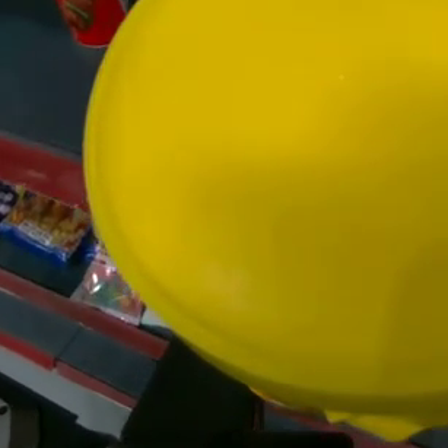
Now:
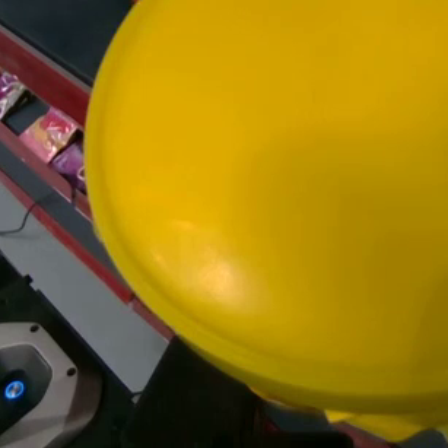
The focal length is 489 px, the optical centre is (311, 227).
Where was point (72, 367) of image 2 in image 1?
[2, 405]
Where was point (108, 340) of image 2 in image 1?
hidden
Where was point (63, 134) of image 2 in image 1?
out of view
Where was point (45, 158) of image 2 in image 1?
out of view
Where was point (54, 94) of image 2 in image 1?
out of view
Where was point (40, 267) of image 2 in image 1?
out of view
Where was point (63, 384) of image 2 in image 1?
out of view
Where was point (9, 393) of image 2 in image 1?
out of view
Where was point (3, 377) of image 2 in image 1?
out of view
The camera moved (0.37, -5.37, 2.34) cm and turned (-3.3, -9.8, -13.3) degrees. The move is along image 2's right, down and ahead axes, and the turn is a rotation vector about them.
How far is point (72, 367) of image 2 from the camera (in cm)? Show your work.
In image 1: (2, 405)
Lens distortion: small
Corrected for the turn = (2, 405) rotated by (3.3, 9.8, 13.3) degrees = (86, 301)
Disparity in y = 301 - 367 = -66 px
Pixels from centre = 301 - 227 = 74 px
Depth = (focal length * move down - pixels from centre * move ahead) / disparity = (489 * (-5.37) - 74 * 2.34) / (-66) = (-2625.93 - 173.16) / (-66) = -2799.09 / (-66) = 42.4 cm
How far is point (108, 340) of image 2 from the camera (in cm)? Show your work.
In image 1: hidden, so can't triangulate
Depth by eye ≈ 126.2 cm
